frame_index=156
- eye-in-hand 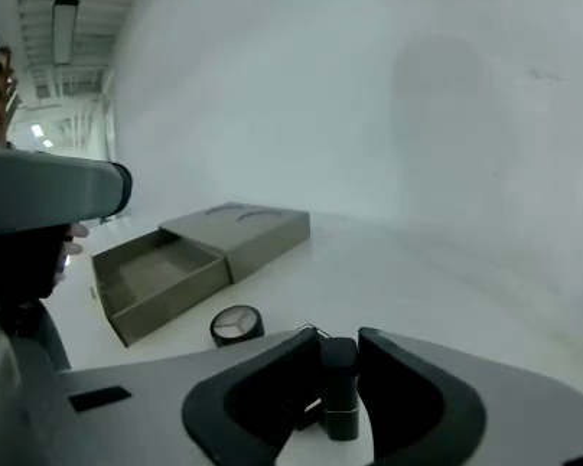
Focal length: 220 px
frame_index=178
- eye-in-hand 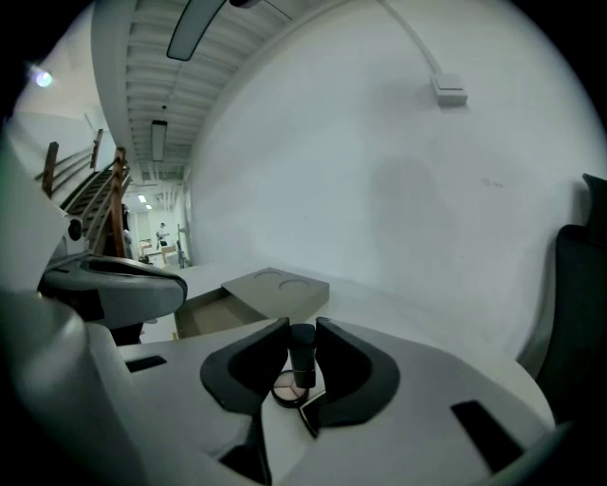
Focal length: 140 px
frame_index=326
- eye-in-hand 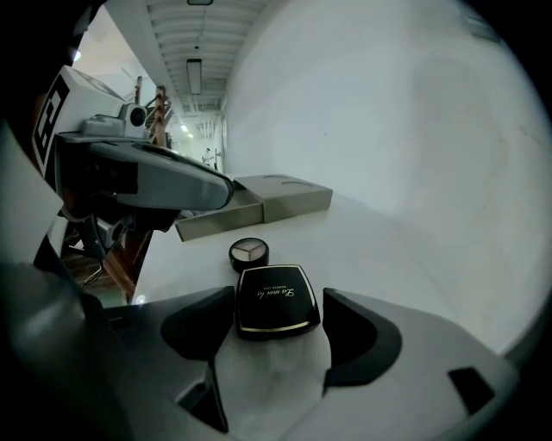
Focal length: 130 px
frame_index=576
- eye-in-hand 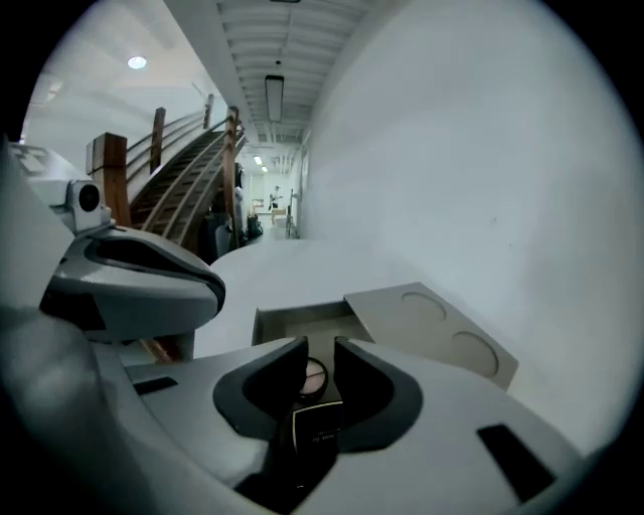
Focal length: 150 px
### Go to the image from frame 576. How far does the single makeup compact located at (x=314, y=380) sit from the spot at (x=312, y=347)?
1.9 inches

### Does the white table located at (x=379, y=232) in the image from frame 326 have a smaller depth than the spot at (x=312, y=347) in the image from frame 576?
no

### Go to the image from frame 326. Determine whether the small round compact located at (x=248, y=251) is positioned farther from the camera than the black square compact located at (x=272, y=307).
yes

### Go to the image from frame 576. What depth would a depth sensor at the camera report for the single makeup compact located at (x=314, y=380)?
6.0 inches

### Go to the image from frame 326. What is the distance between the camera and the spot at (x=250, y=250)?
5.9 inches

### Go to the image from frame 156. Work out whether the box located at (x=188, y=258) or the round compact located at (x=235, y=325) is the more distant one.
the box

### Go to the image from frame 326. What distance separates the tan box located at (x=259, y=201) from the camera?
9.2 inches

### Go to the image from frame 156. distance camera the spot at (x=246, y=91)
23.5 inches

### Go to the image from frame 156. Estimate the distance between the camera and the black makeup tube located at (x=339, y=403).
3.8 inches

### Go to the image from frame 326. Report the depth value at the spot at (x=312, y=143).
19.1 inches

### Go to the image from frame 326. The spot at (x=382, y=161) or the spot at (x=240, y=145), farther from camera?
the spot at (x=240, y=145)

